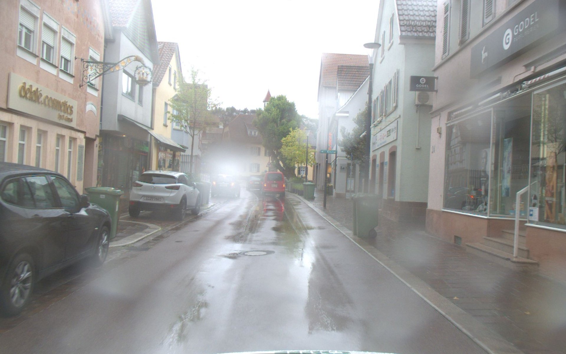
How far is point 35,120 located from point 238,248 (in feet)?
31.4

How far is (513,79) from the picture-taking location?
8969 millimetres

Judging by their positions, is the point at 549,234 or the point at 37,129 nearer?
the point at 549,234

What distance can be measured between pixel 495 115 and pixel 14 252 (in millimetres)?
9140

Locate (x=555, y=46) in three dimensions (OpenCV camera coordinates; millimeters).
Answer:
(4286, -1951, 7617)

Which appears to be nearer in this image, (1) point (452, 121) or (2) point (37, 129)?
(1) point (452, 121)

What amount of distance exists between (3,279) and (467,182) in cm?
1084

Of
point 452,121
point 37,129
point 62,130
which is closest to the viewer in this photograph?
point 452,121

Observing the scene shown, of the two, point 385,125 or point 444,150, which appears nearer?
point 444,150

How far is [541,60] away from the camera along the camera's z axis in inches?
312

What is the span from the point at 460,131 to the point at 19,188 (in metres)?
10.6

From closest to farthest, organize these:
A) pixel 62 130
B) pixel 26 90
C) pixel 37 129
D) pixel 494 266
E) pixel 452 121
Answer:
pixel 494 266
pixel 452 121
pixel 26 90
pixel 37 129
pixel 62 130

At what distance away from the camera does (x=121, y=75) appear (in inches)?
897

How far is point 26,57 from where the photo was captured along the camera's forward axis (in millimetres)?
14892

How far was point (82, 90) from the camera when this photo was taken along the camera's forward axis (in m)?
19.4

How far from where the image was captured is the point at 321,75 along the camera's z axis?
61.4 m

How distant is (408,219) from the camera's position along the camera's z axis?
17.3 meters

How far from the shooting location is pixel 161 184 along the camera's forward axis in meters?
15.2

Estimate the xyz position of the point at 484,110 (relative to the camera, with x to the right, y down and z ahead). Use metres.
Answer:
(4.22, -1.31, 10.22)

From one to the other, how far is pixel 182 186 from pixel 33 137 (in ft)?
17.1

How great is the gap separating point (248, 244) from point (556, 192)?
6.46 metres

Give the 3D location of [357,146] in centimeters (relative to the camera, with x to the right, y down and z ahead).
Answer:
(482, -185, 3307)

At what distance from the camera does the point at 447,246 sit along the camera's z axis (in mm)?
10334
